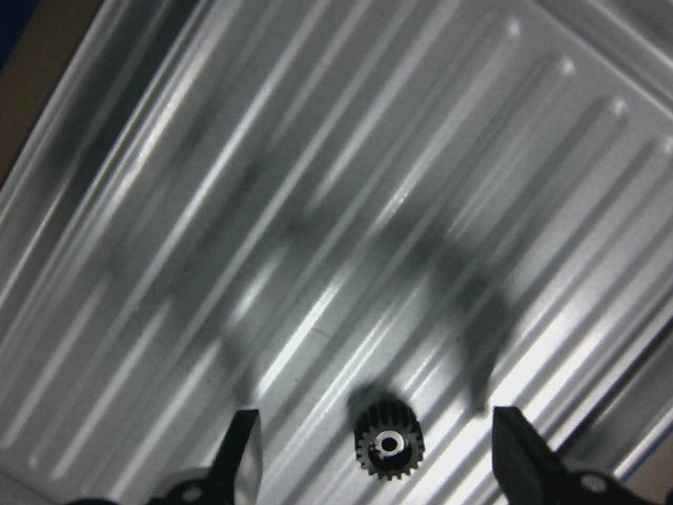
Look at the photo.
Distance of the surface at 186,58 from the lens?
The surface at 186,58 sits about 14.1 cm away.
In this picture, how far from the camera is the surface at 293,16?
It's 13.9 cm away.
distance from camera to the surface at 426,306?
Depth: 15.4 cm.
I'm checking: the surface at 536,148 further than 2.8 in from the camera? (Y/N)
Y
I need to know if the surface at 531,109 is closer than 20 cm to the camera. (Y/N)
Y
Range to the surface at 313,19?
I'd estimate 13.9 cm.
